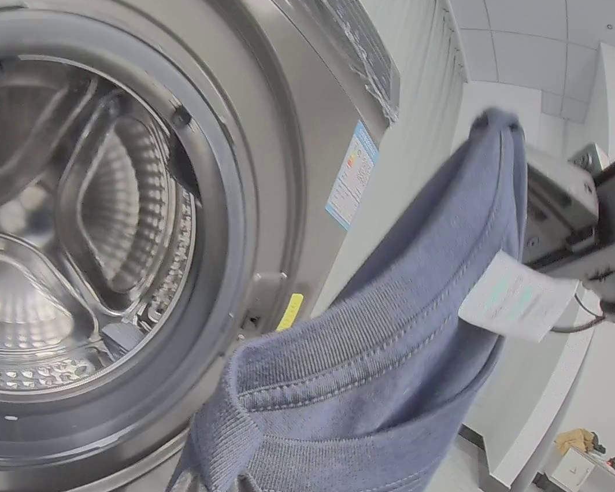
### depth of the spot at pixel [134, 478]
~207 millimetres

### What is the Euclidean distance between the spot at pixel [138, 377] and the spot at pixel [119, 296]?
~280 millimetres

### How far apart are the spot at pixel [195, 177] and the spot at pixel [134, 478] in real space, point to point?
~307 millimetres

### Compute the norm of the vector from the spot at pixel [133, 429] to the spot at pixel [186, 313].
~122 millimetres

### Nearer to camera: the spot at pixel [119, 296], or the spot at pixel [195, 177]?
the spot at pixel [195, 177]

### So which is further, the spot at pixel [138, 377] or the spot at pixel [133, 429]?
the spot at pixel [138, 377]

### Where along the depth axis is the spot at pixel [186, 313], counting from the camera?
~264 millimetres

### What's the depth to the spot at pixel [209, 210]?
~243 millimetres

